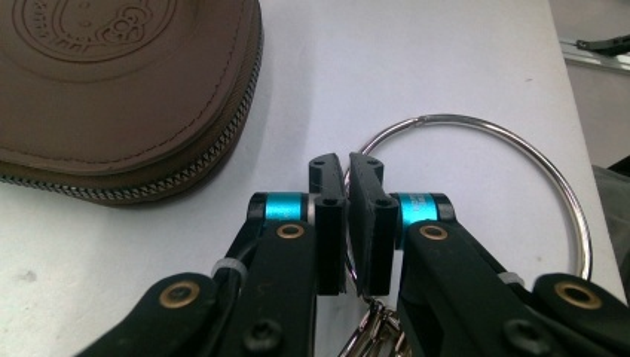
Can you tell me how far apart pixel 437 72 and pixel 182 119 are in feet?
0.346

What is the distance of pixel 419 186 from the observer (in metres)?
0.118

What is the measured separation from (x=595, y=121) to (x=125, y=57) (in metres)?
1.180

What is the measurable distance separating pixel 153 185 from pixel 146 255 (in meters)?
0.026

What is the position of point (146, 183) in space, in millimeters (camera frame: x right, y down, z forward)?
(-47, 1, 90)

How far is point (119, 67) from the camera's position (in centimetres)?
9.4

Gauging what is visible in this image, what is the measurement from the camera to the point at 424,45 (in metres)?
0.142

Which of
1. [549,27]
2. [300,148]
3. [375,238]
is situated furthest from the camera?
[549,27]

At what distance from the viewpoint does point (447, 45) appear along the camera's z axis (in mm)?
143

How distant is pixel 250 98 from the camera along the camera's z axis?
0.116 meters

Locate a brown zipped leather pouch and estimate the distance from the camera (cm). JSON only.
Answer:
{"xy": [112, 89], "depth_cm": 9.1}

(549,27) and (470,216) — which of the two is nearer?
(470,216)

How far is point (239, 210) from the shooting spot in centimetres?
11.0

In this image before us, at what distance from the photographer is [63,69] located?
0.092 meters

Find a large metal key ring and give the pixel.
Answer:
[519,159]

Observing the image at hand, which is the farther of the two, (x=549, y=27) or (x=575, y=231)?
(x=549, y=27)

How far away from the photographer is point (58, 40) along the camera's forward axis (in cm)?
9.6

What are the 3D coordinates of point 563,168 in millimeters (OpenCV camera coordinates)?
(97, -4, 125)

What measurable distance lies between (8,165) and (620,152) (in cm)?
120.0
